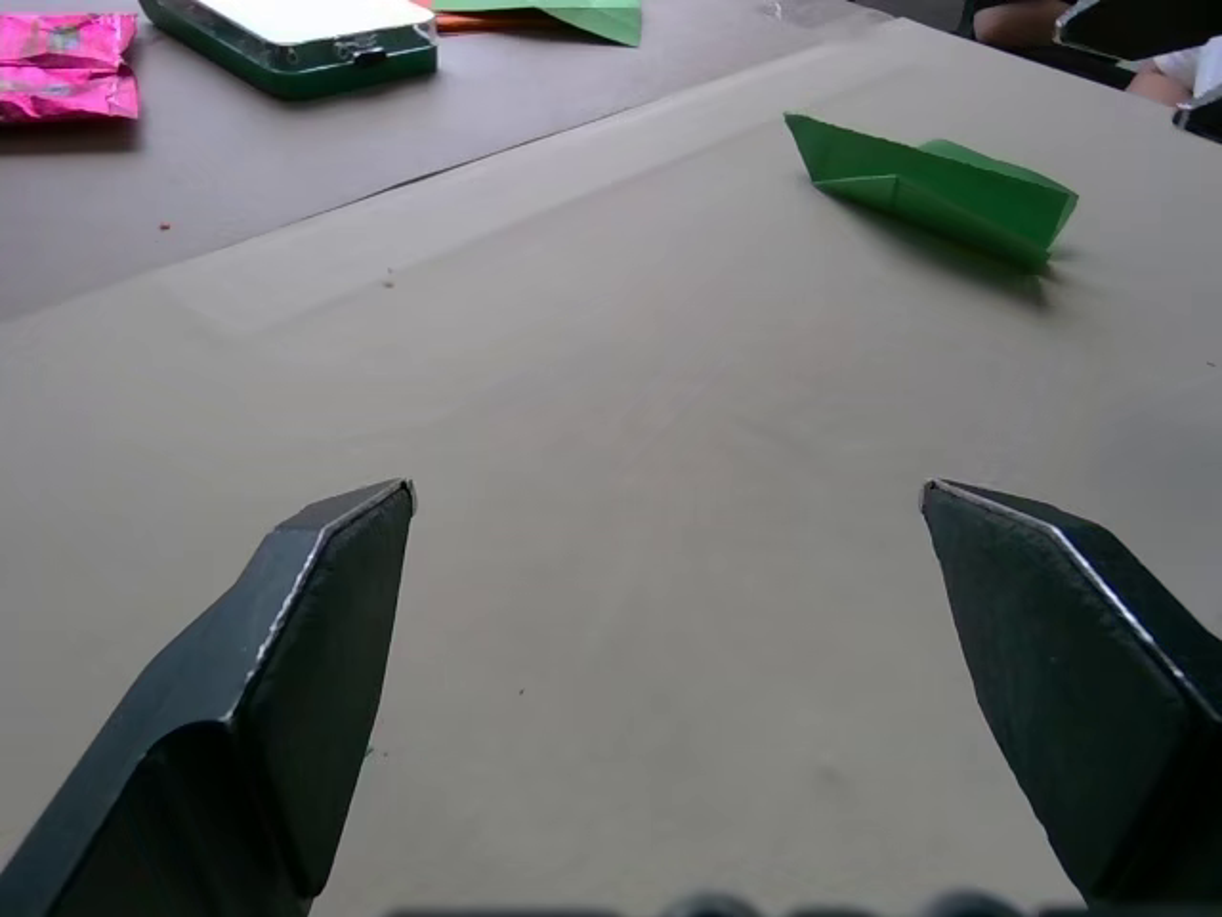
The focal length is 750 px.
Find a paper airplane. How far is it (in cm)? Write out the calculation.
Pixel: (932, 184)
Opposite edges: (787, 127), (1059, 232)
Apparent span = √((1059 - 787)² + (232 - 127)²) = 292 px
Real span ≈ 13.6 cm
Depth = focal length · real span / apparent span = 750 · 13.6 / 292 = 34.9 cm
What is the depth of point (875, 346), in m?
0.28
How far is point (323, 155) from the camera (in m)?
0.34
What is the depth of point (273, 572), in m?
0.07
